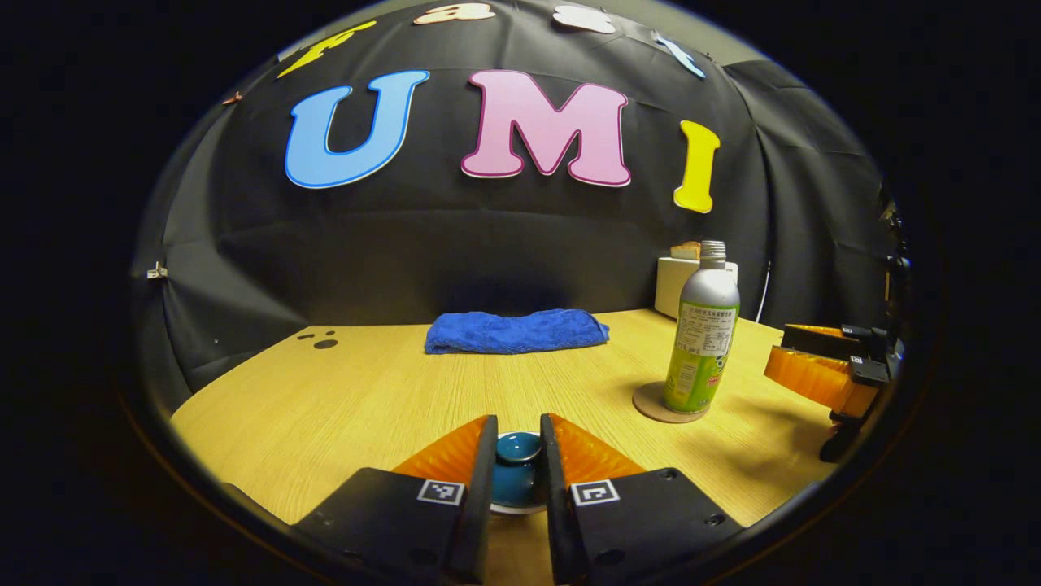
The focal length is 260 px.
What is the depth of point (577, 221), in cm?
58.0
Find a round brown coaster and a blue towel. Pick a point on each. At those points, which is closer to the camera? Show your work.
Round brown coaster: at (648, 404), depth ≈ 25.2 cm
Blue towel: at (482, 332), depth ≈ 48.3 cm
Compare the depths: 25.2 < 48.3
Closer: round brown coaster
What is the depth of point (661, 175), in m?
0.57
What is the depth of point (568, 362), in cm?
39.5
